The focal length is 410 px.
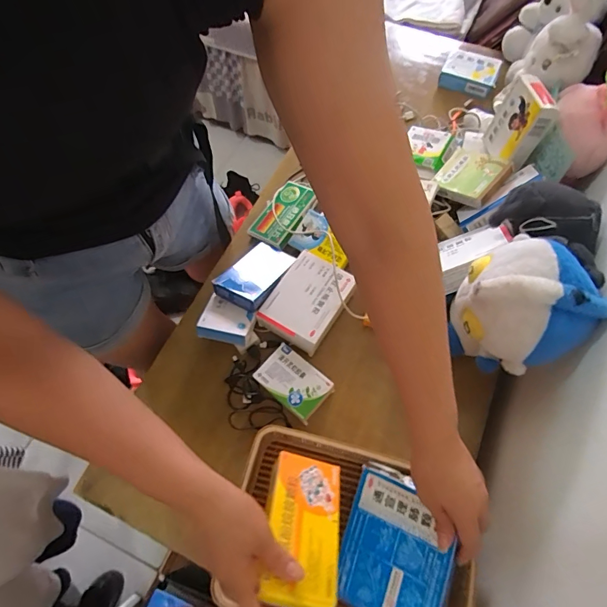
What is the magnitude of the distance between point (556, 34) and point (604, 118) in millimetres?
192

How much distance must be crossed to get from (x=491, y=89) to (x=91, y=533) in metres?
1.34

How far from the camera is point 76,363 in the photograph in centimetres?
34.6

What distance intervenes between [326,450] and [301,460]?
0.290 feet

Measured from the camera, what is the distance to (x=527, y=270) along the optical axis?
0.45 meters

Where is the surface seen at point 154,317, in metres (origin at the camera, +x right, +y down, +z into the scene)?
(-0.263, 0.025, 0.723)

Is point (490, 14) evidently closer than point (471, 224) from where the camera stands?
No

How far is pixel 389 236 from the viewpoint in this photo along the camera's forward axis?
329 mm

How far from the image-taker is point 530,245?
47.8 cm

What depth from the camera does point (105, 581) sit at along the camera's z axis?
0.93m

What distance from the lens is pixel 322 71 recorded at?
241mm

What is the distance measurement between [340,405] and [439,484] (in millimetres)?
233

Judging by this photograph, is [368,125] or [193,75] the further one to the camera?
[193,75]

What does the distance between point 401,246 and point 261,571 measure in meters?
0.31

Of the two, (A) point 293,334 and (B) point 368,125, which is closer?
(B) point 368,125

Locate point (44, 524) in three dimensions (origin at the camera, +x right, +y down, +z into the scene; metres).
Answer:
(-0.384, 0.327, 0.608)

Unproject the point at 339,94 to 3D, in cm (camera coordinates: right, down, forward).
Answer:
(2.2, -12.8, 25.1)

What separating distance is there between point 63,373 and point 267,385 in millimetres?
302

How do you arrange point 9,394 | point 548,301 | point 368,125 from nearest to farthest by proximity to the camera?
point 368,125 < point 9,394 < point 548,301

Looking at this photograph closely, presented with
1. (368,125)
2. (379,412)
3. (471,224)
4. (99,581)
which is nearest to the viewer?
(368,125)

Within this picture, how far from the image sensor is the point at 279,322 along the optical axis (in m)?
0.62

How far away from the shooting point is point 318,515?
43.1 centimetres

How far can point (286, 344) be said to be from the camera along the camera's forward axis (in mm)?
630
